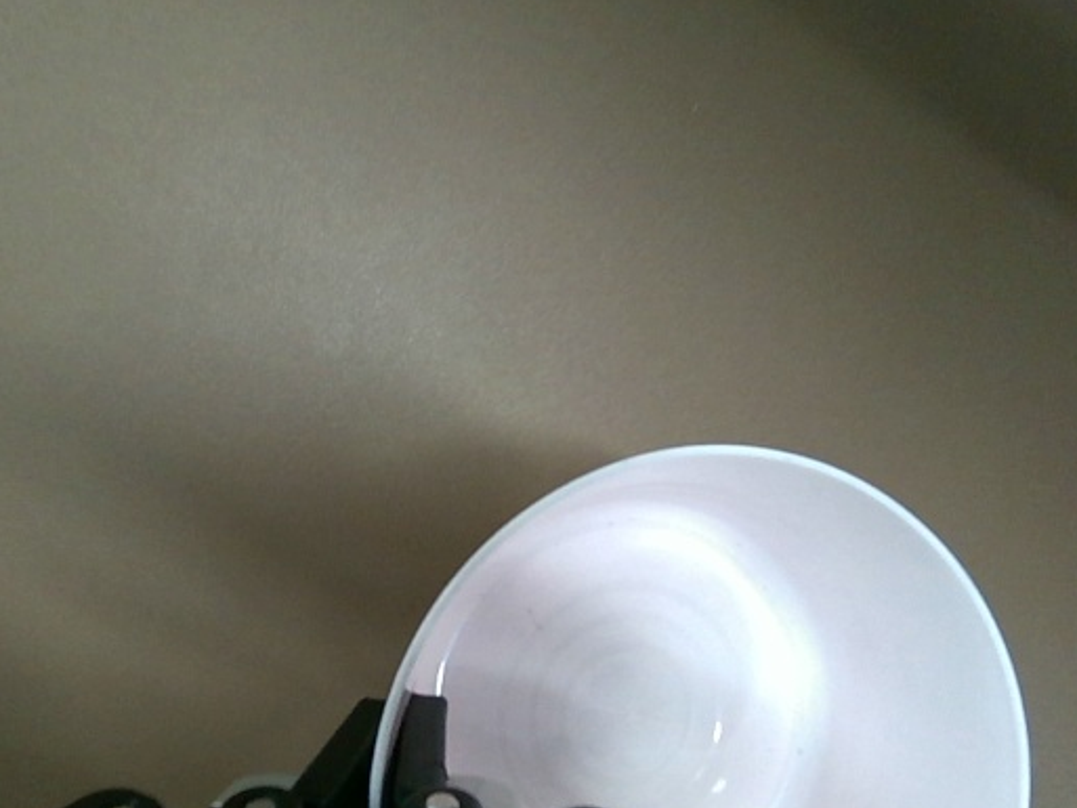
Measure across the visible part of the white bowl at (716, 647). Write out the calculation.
Actual span ≈ 11.7 cm
Edges: (394, 686), (1017, 689)
Span in the image = √((1017 − 394)² + (689 − 686)²) = 623 px
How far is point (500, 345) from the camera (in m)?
0.233
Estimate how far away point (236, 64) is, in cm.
22.0
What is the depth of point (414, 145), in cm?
22.6
